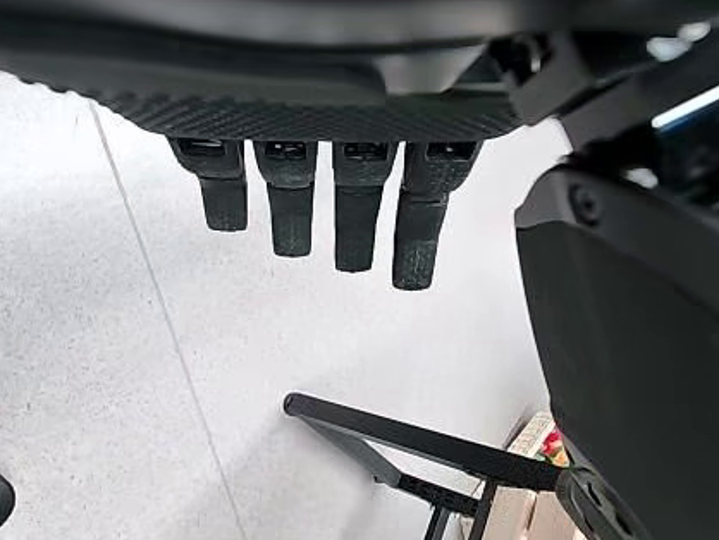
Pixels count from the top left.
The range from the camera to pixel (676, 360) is 6.2 cm.
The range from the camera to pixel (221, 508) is 63.6 cm.
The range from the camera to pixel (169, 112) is 8.1 cm.
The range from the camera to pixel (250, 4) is 5.1 cm.
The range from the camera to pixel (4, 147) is 45.9 cm.
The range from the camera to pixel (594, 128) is 6.6 cm.
